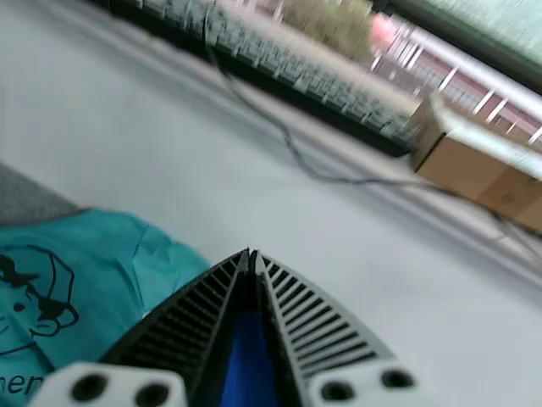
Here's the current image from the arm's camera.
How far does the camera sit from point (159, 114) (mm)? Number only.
468

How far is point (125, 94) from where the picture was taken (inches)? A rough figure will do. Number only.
18

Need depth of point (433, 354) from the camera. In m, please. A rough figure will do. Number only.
0.51

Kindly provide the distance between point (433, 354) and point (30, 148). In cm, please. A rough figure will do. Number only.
60

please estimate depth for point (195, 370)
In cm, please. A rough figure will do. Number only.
8

